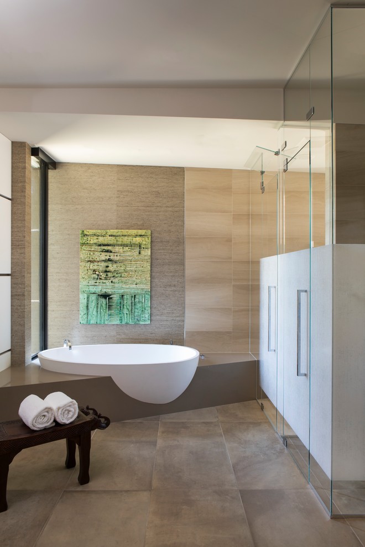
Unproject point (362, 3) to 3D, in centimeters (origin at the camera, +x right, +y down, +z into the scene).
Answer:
(99, -149, 231)

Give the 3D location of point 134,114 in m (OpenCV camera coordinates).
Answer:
(-0.38, -1.27, 3.33)

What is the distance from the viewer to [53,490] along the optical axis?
2480 mm

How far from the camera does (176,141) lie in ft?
13.0

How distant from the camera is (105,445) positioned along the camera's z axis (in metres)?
3.15

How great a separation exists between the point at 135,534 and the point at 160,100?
9.71 feet

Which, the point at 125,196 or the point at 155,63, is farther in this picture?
the point at 125,196

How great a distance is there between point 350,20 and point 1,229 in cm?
316

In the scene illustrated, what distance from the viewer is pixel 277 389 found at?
3412 millimetres

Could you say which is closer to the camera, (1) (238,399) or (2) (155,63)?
(2) (155,63)

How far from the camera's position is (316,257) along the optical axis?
8.00ft

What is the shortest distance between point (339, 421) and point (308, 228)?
1.13 m

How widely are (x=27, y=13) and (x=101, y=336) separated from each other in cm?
327

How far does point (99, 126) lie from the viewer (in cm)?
359

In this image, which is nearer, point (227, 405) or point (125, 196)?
point (227, 405)

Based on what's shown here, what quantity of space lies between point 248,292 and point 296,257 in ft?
6.68

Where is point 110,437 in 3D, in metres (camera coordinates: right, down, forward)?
(-0.56, 1.29, 3.29)

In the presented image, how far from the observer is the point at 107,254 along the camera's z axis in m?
4.82

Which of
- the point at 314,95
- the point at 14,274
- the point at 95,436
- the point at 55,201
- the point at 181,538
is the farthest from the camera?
the point at 55,201

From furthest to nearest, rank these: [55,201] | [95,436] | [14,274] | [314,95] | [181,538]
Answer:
[55,201] → [14,274] → [95,436] → [314,95] → [181,538]

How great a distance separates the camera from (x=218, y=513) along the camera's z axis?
87.7 inches

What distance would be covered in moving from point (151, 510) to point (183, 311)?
8.92 feet

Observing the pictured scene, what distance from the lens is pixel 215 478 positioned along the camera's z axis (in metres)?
2.62
